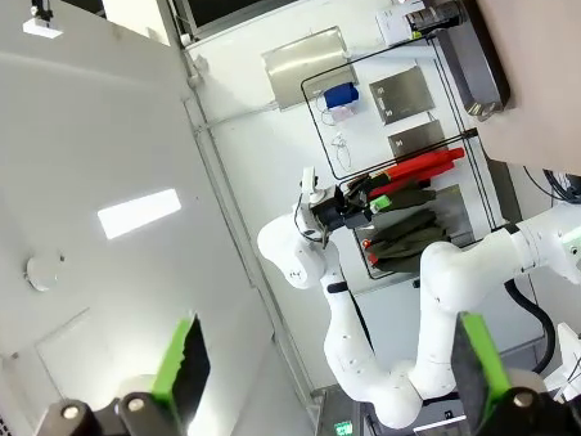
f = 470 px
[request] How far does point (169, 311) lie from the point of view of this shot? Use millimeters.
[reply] approximately 2789 mm
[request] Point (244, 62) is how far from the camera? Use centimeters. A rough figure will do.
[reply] approximately 414 cm
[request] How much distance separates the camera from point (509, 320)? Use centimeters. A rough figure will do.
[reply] approximately 428 cm
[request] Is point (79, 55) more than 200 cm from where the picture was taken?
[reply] yes
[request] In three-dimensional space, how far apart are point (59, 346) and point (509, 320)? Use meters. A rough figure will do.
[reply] approximately 4.09 m
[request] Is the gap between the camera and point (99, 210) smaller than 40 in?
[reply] no
